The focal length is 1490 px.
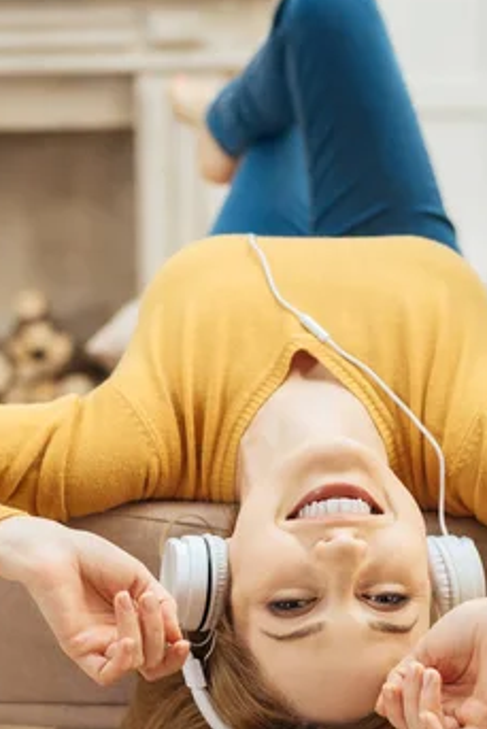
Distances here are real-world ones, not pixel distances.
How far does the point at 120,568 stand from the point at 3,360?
2.94m

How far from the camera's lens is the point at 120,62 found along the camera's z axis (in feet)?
12.0

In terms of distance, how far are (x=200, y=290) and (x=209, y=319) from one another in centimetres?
6

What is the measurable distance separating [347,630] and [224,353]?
1.48 ft

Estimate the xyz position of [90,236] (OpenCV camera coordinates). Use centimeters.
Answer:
(-42, -35, 413)

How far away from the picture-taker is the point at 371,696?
41.6 inches

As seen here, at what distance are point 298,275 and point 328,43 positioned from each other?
52 centimetres

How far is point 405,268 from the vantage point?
1.58m

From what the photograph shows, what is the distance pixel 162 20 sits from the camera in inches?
144

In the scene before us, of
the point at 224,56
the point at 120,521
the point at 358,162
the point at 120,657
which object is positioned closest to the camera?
the point at 120,657

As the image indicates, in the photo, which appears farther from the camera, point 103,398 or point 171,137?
point 171,137

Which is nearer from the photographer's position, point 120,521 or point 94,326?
point 120,521

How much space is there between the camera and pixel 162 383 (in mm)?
1405

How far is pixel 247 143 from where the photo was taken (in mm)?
2230

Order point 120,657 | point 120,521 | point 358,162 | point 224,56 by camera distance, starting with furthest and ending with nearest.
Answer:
point 224,56, point 358,162, point 120,521, point 120,657

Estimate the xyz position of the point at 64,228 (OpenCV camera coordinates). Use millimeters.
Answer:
(-490, -373, 4119)

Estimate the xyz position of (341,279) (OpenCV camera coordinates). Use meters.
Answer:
(0.10, -0.09, 1.53)

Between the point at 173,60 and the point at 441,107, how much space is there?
850mm

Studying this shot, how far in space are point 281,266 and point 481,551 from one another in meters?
0.43

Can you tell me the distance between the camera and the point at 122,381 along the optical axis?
140 cm

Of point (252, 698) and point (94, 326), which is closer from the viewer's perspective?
point (252, 698)

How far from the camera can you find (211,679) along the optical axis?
1.11m

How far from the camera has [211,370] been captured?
1.42m
